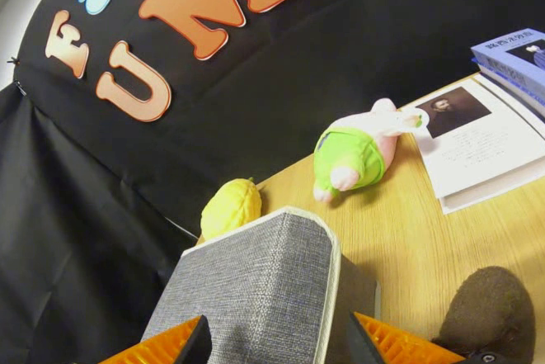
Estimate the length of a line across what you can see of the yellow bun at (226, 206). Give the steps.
Real size ~ 15.0 cm
Edges: (201, 219), (258, 192)
Size in pixels = sqrt((258 - 201)**2 + (219 - 192)**2) = 63 px
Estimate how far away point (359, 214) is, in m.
0.405
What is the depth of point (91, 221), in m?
0.938
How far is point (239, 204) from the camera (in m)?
0.586
